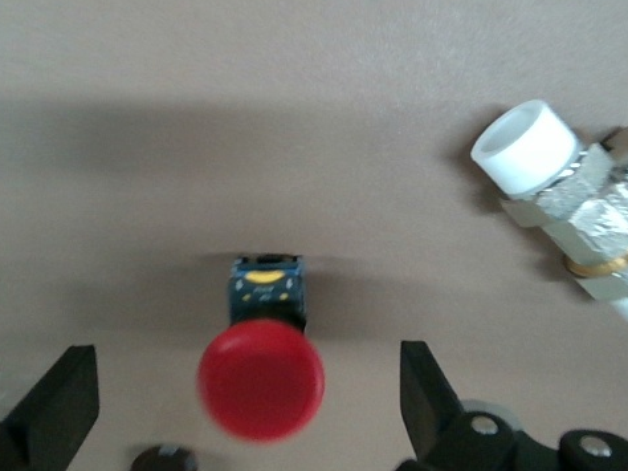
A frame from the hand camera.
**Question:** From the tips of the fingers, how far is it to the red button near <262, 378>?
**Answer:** 0.014 m

